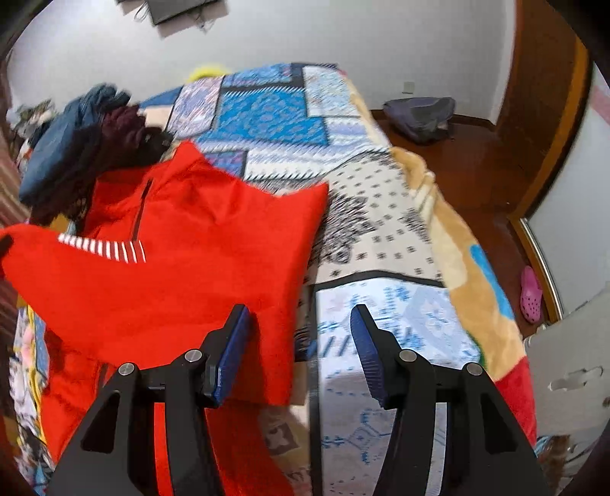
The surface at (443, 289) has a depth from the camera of 171 mm.
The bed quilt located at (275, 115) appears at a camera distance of 462 mm.
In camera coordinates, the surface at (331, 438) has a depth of 101 mm.
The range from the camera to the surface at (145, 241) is 254 mm.
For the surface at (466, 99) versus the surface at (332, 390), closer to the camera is the surface at (332, 390).
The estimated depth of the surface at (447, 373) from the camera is 65 mm.
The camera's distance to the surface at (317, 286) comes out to 166 mm.
